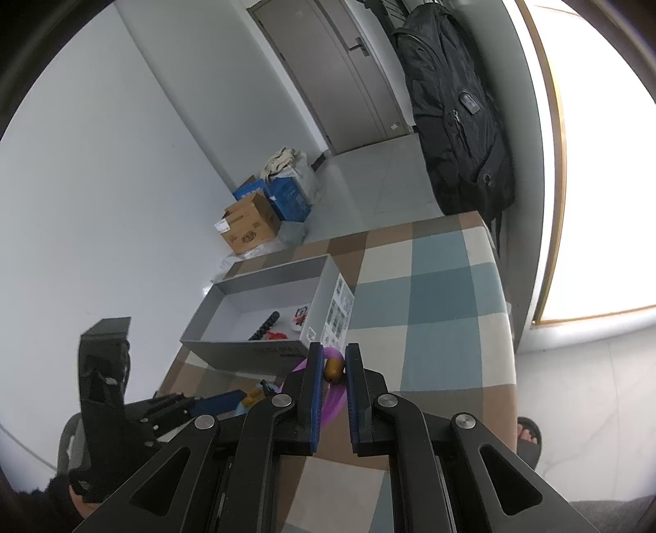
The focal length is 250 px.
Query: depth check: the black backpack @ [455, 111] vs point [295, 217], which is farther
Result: Point [295, 217]
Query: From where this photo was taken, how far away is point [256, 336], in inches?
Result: 10.6 in
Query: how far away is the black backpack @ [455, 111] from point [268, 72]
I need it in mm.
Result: 2294 mm
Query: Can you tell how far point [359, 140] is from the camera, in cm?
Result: 222.3 cm
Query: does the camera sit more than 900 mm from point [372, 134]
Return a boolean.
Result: True
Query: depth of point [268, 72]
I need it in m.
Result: 1.643 m
